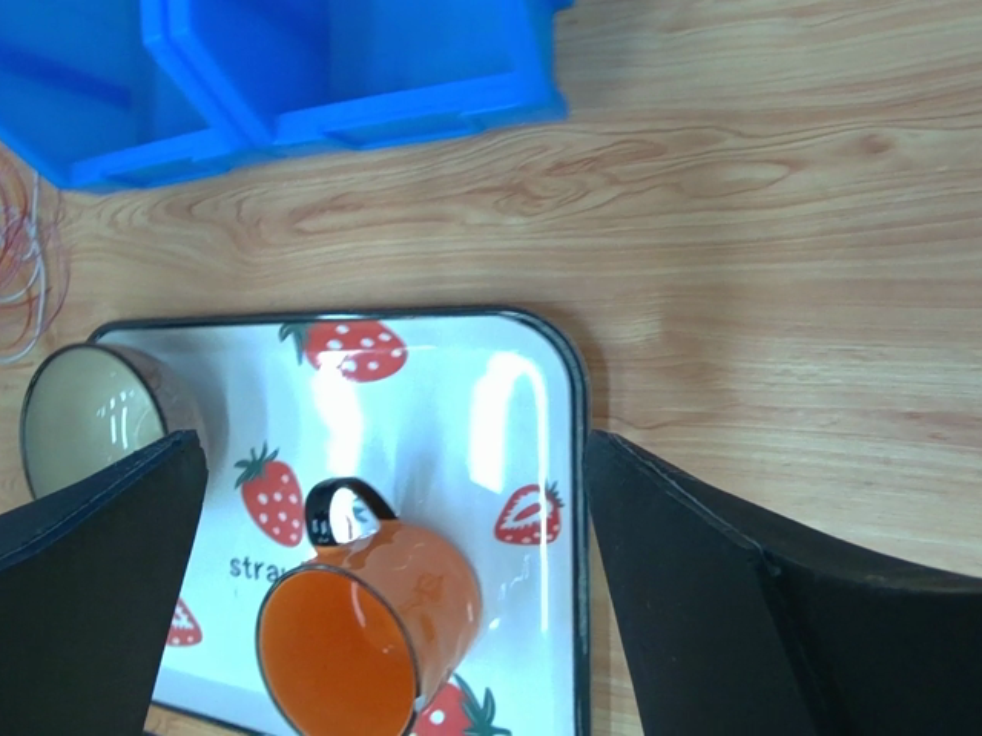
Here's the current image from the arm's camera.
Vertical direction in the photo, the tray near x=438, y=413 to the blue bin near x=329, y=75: up.
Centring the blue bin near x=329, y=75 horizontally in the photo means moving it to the right.
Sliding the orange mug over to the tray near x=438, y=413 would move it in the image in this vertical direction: up.
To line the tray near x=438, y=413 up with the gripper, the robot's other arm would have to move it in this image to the left.
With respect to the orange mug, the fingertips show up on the right side of the frame.
